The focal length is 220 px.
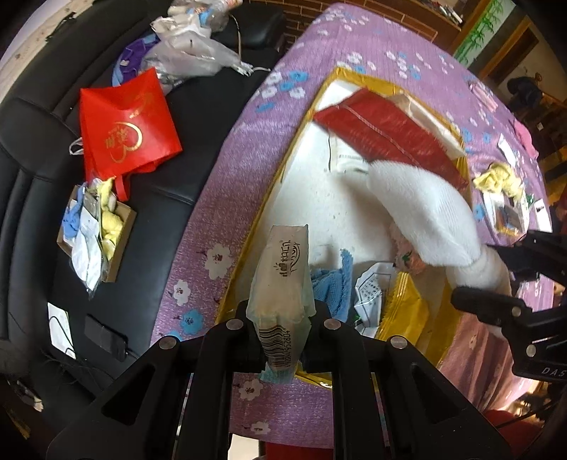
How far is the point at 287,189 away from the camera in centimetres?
18.3

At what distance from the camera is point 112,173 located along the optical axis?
42.1 cm

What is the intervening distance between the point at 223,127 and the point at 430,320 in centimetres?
63.7

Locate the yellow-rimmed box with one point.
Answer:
(284, 170)

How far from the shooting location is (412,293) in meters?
0.134

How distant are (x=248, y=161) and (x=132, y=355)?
0.585 m

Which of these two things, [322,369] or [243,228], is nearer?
[322,369]

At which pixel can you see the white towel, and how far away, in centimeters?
[422, 212], 10.1 centimeters

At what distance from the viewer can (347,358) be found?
60 mm

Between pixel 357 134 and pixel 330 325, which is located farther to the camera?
pixel 357 134

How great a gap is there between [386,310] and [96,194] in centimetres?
66.0

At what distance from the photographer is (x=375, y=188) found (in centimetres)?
12.8

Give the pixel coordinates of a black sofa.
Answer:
(32, 184)

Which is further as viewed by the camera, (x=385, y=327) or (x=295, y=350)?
(x=385, y=327)

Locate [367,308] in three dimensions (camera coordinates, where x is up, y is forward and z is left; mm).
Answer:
(-58, 150, -66)

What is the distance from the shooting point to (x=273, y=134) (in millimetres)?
192

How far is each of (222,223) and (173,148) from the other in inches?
16.06

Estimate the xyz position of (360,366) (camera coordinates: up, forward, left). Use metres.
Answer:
(-0.042, 0.056, -0.025)

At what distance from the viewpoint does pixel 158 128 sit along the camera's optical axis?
0.425 meters

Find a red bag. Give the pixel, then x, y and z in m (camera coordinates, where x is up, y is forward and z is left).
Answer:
(124, 124), at (0.255, 0.374, 0.372)

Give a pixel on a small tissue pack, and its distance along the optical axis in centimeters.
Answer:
[282, 280], 7.2 centimeters

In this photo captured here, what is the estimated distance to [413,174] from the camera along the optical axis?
106mm
